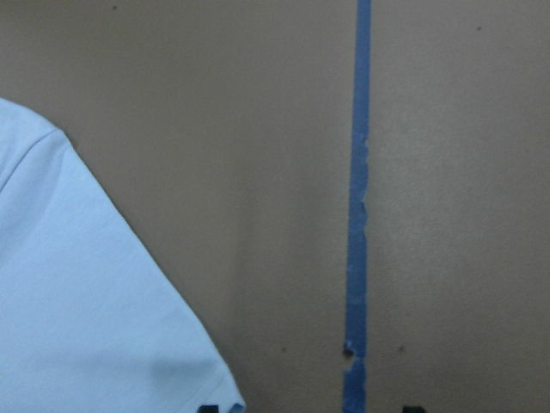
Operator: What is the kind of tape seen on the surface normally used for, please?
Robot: Marking, masking or sticking things
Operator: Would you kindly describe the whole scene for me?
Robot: A piece of pale blue fabric lies on the left side of a flat, grey-brown surface. A strip of darker blue tape with slightly uneven edges runs from top to bottom to the right of the middle. A few small dark specks are scattered on the surface.
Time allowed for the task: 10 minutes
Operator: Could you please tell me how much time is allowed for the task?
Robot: 10 minutes
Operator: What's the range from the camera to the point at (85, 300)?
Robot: Approx. 224 millimetres
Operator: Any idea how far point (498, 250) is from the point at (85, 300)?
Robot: Approx. 222 millimetres
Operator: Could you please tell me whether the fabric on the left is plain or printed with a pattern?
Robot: Plain, with no printed pattern
